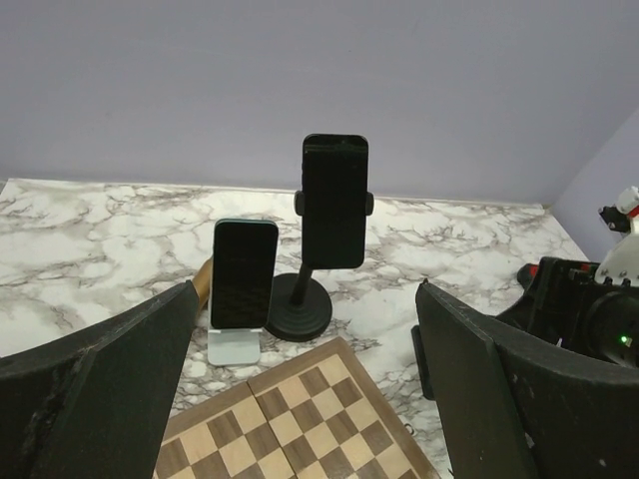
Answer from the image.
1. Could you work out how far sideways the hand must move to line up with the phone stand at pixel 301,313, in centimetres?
2.4 centimetres left
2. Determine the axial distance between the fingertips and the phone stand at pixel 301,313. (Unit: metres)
0.200 metres
